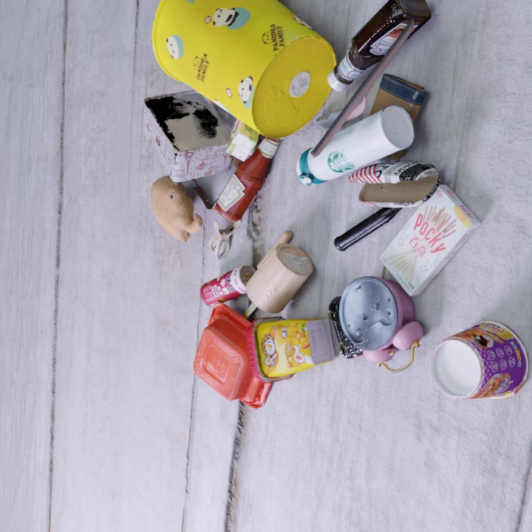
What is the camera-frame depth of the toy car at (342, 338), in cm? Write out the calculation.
Edges: (331, 301), (354, 358)
Actual size across the view ≈ 10.4 cm
Size in pixels = √((354 − 331)² + (358 − 301)²) = 61 px
Focal length ≈ 680 px
Depth = focal length × actual size / size in pixels = 680 × 10.4 / 61 = 115.9 cm
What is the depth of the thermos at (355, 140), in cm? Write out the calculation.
Edges: (296, 173), (412, 121)
Actual size across the view ≈ 20.0 cm
Size in pixels = √((412 − 296)² + (173 − 121)²) = 127 px
Depth = focal length × actual size / size in pixels = 680 × 20.0 / 127 = 107.1 cm
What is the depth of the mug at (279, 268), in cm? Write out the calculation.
Edges: (301, 249), (247, 317)
Actual size across the view ≈ 15.9 cm
Size in pixels = √((301 − 247)² + (317 − 249)²) = 87 px
Depth = focal length × actual size / size in pixels = 680 × 15.9 / 87 = 124.3 cm
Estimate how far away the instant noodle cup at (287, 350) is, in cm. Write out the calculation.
Edges: (248, 350), (337, 350)
Actual size across the view ≈ 15.7 cm
Size in pixels = 337 − 248 = 89 px
Depth = focal length × actual size / size in pixels = 680 × 15.7 / 89 = 120.0 cm
